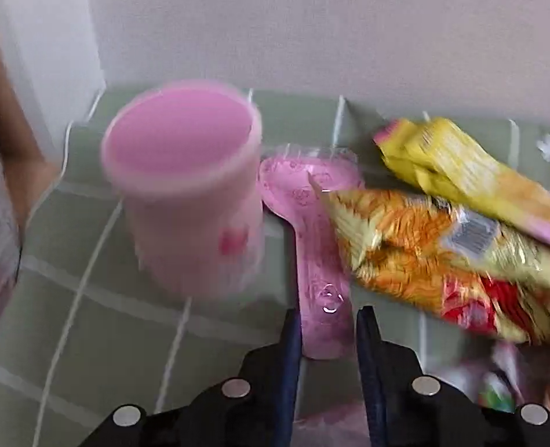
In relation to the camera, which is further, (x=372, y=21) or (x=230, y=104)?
(x=372, y=21)

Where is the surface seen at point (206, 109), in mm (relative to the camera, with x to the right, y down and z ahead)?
(-22, -35, 104)

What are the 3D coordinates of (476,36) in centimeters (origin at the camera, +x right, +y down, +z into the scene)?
(9.0, -9.0, 13.1)

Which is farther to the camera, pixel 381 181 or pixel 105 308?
pixel 381 181

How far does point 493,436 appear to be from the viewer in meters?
0.058

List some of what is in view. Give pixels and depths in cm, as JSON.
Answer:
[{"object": "flat pink plastic-wrapped spoon", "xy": [315, 236], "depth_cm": 13.8}]

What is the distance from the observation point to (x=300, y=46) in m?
0.164

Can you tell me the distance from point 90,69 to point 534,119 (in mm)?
242

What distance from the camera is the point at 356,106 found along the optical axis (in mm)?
179

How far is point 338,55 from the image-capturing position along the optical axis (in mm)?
163

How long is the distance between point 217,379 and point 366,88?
153 mm

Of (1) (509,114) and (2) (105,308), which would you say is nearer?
(2) (105,308)

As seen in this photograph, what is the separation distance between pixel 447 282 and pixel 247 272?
7.3 centimetres

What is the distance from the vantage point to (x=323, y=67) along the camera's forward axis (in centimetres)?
17.1

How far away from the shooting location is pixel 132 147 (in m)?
0.097

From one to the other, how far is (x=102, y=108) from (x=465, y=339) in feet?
0.714

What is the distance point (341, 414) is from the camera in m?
0.102

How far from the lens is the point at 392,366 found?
8.6 centimetres
